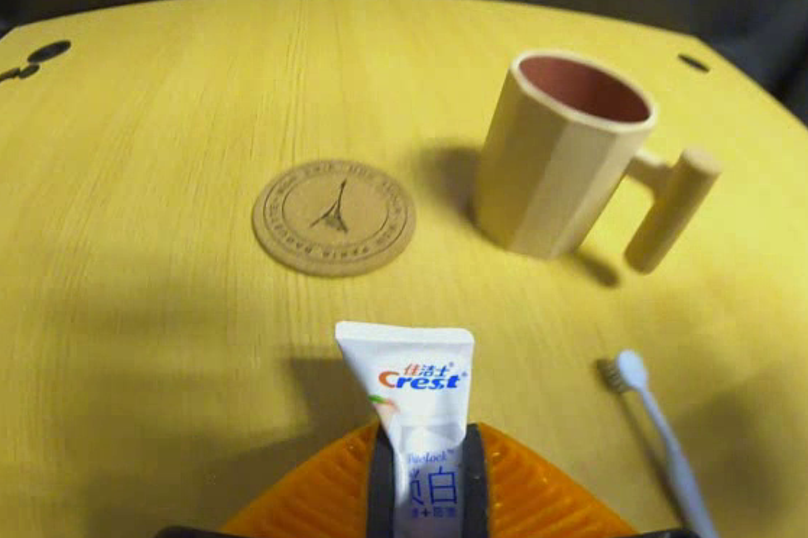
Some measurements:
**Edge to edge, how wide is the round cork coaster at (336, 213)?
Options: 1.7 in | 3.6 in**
3.6 in

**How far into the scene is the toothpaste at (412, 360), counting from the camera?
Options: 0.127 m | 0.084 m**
0.127 m

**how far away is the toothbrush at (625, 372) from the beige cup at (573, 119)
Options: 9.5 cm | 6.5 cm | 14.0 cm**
14.0 cm

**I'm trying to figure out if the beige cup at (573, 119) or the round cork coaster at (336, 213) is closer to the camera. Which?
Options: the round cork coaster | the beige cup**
the beige cup

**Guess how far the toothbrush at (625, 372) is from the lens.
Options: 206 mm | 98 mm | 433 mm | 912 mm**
206 mm

